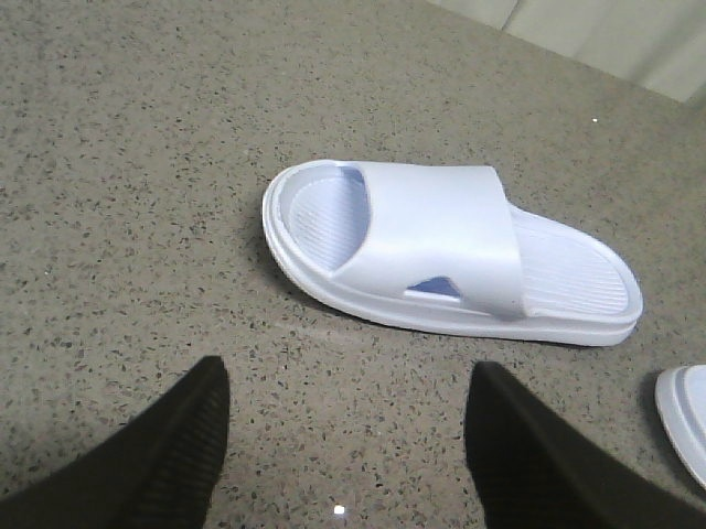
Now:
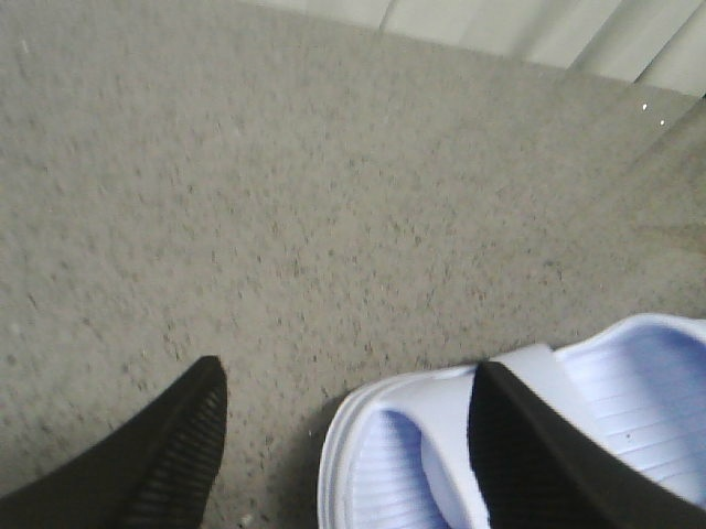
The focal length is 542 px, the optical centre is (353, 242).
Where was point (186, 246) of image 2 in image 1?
[305, 108]
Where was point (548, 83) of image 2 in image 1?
[657, 106]
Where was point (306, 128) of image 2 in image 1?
[416, 71]
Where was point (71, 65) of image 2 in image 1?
out of view
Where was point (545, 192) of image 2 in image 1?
[623, 175]
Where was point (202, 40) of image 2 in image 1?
[353, 1]
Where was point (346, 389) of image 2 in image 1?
hidden
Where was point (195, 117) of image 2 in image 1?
[334, 42]
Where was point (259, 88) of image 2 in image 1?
[387, 39]
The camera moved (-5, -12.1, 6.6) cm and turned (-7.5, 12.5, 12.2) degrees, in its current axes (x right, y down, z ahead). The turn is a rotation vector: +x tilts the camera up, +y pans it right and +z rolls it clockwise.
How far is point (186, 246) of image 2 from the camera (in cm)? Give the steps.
Same point in image 1: (305, 108)
Lens distortion: small
Corrected for the turn = (305, 108) rotated by (7.5, -12.5, -12.2) degrees = (139, 49)
Parallax in y = 49 - 246 = -197 px
Pixels from centre = 49 - 242 = -193 px
Depth = (focal length * move down - pixels from centre * move ahead) / parallax = (542 * (-12.1) - (-193) * 6.6) / (-197) = (-6558.2 - (-1273.8)) / (-197) = -5284.4 / (-197) = 26.8 cm
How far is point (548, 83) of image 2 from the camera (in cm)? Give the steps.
Same point in image 1: (657, 106)
Lens distortion: small
Corrected for the turn = (657, 106) rotated by (7.5, -12.5, -12.2) degrees = (487, -4)
Parallax in y = -4 - 83 = -87 px
Pixels from centre = -4 - 242 = -246 px
Depth = (focal length * move down - pixels from centre * move ahead) / parallax = (542 * (-12.1) - (-246) * 6.6) / (-87) = (-6558.2 - (-1623.6)) / (-87) = -4934.6 / (-87) = 56.7 cm
